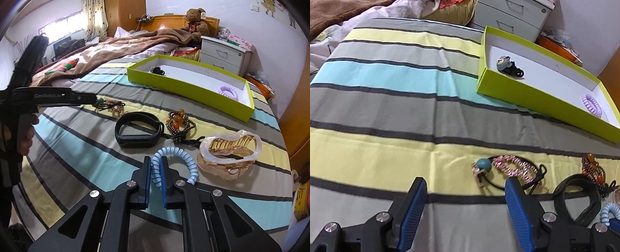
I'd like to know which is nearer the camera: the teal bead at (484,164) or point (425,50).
the teal bead at (484,164)
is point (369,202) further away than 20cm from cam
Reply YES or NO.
NO
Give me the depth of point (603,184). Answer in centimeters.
approx. 16.8cm
